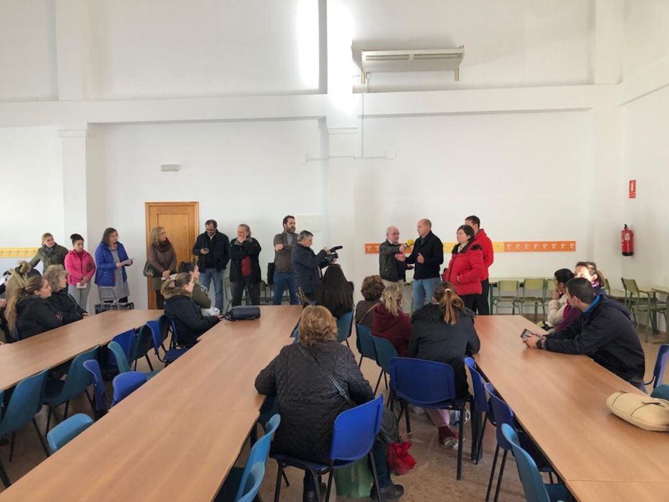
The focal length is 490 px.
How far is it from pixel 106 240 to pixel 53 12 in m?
4.18

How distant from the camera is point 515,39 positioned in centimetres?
765

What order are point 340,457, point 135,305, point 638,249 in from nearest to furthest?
point 340,457, point 638,249, point 135,305

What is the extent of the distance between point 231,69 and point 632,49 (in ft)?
19.8

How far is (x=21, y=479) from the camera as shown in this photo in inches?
68.2

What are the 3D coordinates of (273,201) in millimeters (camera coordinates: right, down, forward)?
(-1007, -823, 8133)

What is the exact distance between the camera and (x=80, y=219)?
7.93 m

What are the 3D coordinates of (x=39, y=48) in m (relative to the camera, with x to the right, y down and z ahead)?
(-4.88, -3.34, 8.14)

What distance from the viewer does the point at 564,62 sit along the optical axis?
7.63 meters

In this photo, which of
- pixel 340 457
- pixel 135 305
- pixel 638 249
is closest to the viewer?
pixel 340 457

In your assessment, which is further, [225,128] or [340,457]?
[225,128]

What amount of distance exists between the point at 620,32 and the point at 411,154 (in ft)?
11.6

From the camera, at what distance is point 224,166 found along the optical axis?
8172 millimetres

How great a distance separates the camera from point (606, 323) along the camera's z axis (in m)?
2.96

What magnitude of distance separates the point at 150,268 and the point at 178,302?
136 inches

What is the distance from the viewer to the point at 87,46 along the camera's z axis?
806 cm

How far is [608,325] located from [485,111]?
5.32 meters

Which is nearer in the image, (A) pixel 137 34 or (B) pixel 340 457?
(B) pixel 340 457

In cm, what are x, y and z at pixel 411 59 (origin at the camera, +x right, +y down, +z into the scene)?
(116, -287, 738)

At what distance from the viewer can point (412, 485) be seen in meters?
2.94

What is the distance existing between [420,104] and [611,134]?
9.48 ft

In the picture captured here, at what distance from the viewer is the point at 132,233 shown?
8.34m
